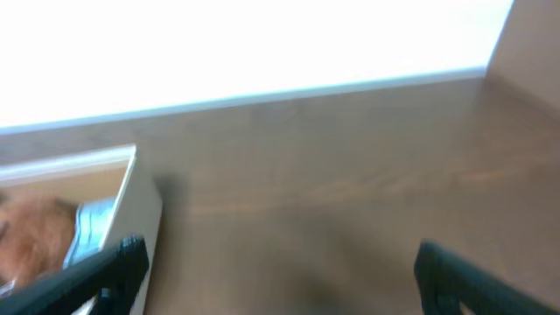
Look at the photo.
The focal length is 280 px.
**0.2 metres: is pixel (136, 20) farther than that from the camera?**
Yep

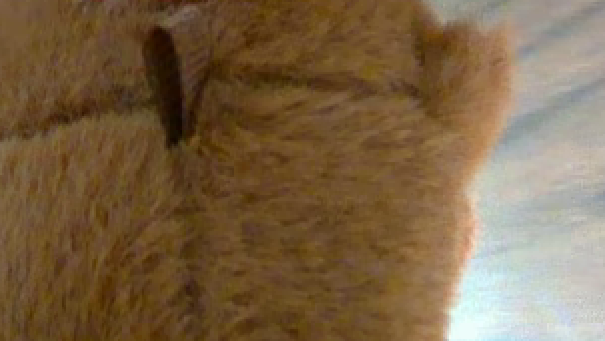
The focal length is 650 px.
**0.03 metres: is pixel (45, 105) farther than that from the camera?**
Yep

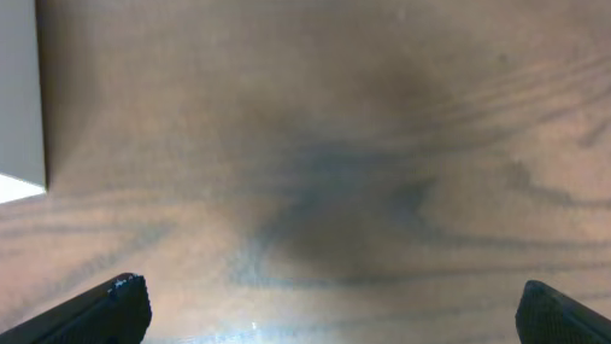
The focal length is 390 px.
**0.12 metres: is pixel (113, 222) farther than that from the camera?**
Yep

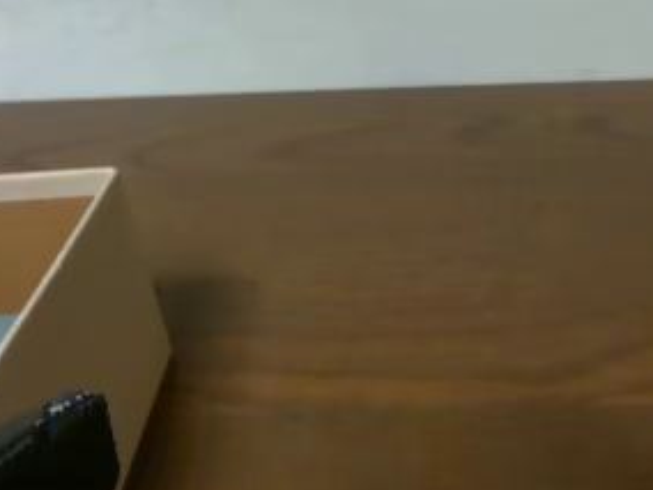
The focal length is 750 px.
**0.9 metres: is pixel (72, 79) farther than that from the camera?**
Nope

